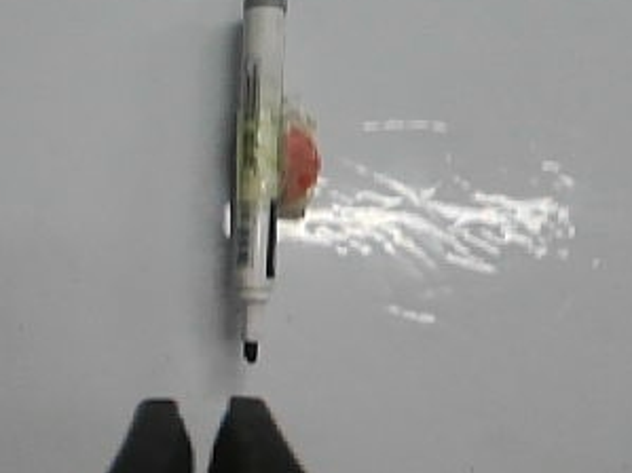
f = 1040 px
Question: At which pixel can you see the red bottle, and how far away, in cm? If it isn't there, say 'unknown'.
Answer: unknown

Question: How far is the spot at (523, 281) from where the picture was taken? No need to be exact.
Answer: About 39 cm from the camera.

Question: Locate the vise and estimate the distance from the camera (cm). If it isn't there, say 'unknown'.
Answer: unknown

